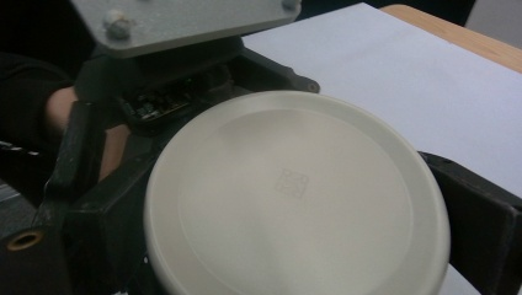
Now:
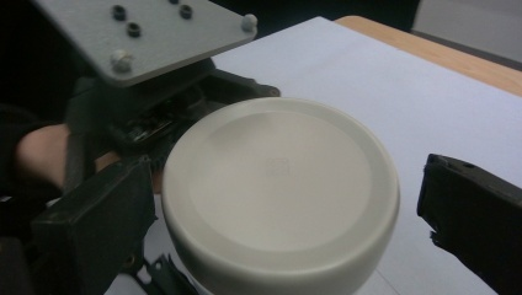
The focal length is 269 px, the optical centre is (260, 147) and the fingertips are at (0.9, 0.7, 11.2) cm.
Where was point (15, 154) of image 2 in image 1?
[45, 110]
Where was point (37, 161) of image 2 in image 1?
[62, 120]
